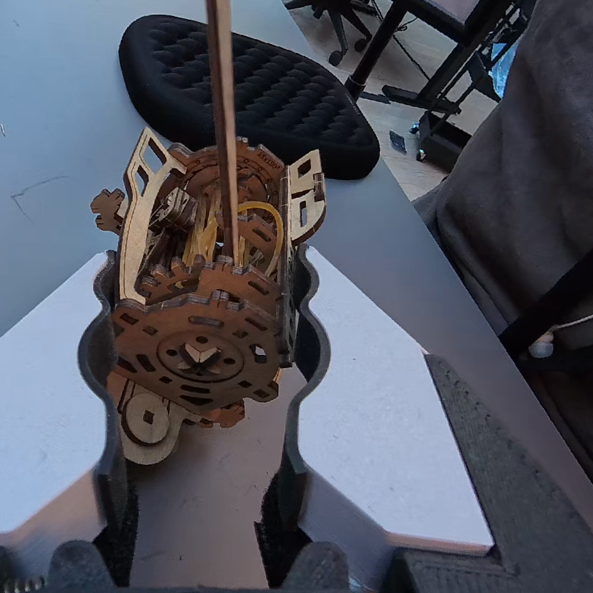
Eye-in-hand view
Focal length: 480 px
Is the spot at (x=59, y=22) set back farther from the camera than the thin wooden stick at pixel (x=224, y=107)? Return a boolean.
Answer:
True
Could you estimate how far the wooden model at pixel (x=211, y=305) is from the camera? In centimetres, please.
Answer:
Roughly 11.4 centimetres from the viewpoint.
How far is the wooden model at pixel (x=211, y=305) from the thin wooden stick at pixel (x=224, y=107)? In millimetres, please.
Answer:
I get 52 millimetres.
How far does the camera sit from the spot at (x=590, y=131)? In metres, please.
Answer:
0.282 metres from the camera.
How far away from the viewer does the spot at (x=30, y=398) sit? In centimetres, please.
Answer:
Somewhere near 7.6 centimetres.
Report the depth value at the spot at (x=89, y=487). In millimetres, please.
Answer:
Roughly 65 millimetres.
